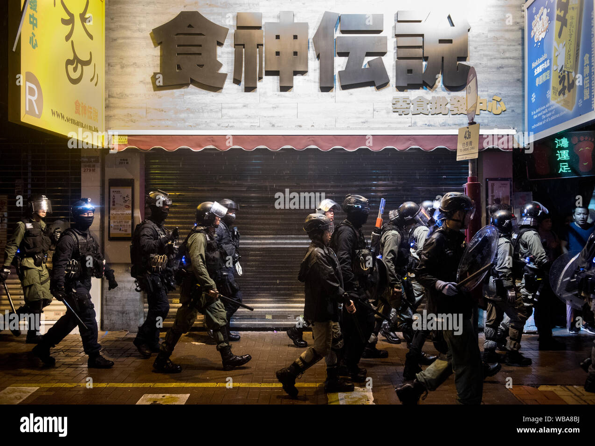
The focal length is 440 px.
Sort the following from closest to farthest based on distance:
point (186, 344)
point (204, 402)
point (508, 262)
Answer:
1. point (204, 402)
2. point (508, 262)
3. point (186, 344)

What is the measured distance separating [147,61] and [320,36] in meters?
3.35

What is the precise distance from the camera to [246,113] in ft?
27.8

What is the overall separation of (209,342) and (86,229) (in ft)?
9.19

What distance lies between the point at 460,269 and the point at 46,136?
25.7 ft

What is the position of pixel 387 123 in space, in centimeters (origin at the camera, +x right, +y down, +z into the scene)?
(172, -190, 839)

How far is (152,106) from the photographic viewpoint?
8491 mm

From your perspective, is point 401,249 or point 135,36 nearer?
point 401,249

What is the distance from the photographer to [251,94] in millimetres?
8466

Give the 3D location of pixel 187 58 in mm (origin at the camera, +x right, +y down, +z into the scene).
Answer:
(-2096, -3133, 8441)

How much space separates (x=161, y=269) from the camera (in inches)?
265

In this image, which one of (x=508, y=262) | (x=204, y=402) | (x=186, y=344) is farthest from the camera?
(x=186, y=344)

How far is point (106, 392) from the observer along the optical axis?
5516mm

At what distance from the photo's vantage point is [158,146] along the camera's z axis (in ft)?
25.0

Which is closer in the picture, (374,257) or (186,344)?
(374,257)

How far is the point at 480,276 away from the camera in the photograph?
436 cm

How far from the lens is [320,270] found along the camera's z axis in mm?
5190

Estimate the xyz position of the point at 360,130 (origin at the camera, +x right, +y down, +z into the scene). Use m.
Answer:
(1.16, -1.70, 8.11)

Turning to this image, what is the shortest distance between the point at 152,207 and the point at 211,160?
2.15 m

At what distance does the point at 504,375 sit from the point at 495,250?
99.7 inches

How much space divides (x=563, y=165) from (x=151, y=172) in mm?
7691

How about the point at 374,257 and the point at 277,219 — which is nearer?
the point at 374,257

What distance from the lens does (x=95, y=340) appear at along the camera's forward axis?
6.39 m
